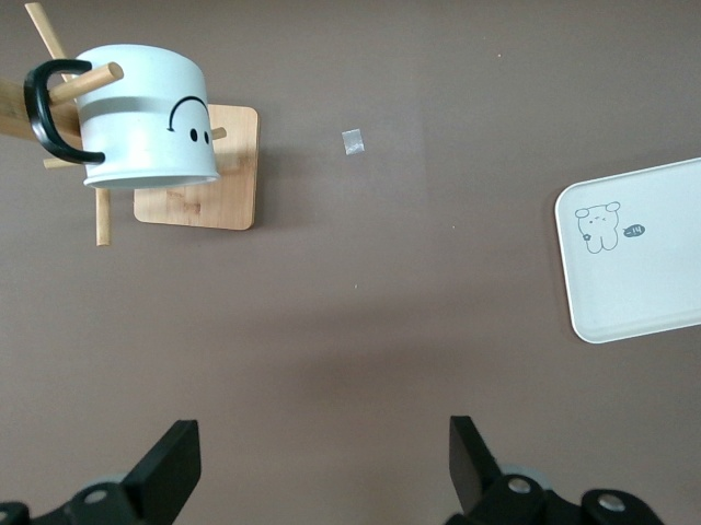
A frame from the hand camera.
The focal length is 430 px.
### How far left or right of the fingertips is the cup?
129 millimetres to the left

### How far forward is the cup, measured from the fingertips along where the gripper points?
130 millimetres

### Which direction along the image's vertical axis must the gripper shift to point at the cup?
up

